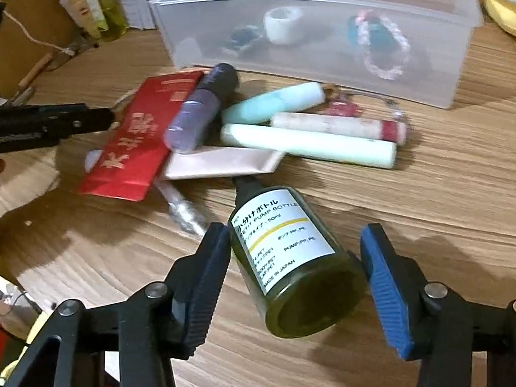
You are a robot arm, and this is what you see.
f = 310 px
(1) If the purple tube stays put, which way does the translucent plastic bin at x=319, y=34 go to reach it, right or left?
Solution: Left
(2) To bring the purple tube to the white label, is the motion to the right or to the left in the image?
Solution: Right
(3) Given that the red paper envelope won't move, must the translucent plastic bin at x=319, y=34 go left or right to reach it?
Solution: Left
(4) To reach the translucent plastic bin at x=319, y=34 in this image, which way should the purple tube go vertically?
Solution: Up
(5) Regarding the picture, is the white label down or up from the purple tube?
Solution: Down
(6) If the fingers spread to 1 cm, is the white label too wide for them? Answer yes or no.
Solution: Yes
